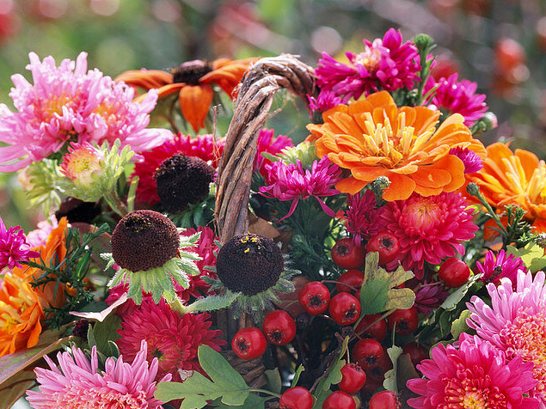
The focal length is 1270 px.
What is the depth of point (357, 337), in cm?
60.5
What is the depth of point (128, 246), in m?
0.571
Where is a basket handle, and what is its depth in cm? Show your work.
Location: (248, 134)
Edge pixels: (219, 240), (283, 55)
Size in pixels = sqrt((283 - 219)**2 + (240 - 55)**2) = 196 px
Actual size ~ 9.3 cm
Distance from the camera = focal length * actual size / size in pixels = 1270 * 9.3 / 196 = 60.3 cm
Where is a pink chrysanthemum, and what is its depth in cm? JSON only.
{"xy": [67, 113], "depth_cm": 63.5}
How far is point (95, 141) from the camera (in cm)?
63.9
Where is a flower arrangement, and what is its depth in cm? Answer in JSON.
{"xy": [315, 302], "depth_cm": 59.3}
